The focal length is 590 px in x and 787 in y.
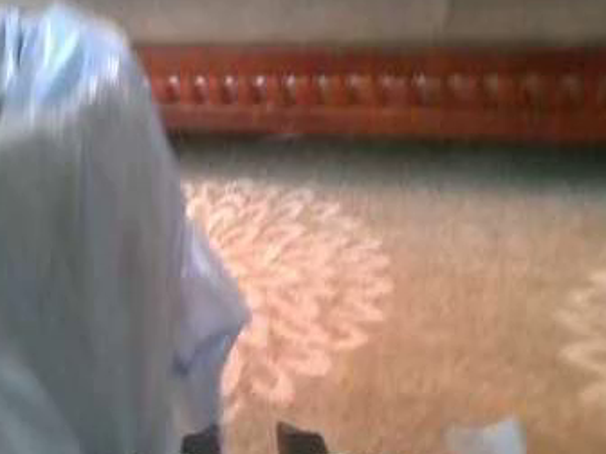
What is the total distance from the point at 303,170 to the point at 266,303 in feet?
0.957

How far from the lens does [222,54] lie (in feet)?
2.469

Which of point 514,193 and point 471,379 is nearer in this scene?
point 471,379

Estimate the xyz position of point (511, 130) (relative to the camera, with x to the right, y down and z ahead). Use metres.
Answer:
(0.236, -0.082, 0.721)

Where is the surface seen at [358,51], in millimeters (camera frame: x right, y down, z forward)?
(64, -158, 731)

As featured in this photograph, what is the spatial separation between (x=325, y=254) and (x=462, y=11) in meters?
0.259

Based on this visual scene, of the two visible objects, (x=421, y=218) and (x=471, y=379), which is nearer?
(x=471, y=379)

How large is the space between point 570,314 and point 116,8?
1.958ft

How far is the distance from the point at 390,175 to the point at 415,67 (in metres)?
0.154

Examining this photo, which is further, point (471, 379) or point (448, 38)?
point (448, 38)

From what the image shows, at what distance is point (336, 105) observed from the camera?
742mm

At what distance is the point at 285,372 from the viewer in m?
0.518

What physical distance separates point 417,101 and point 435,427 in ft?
1.136

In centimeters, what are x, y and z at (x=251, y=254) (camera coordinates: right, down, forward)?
(-6.0, 2.5, 67.8)

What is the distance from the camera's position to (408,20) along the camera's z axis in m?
0.717

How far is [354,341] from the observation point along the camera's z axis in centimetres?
55.4

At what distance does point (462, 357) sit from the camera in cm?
53.6

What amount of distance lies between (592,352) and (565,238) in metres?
0.182

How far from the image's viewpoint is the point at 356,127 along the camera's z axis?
2.469 feet

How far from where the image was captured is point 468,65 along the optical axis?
28.00 inches

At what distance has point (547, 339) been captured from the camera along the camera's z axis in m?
0.558
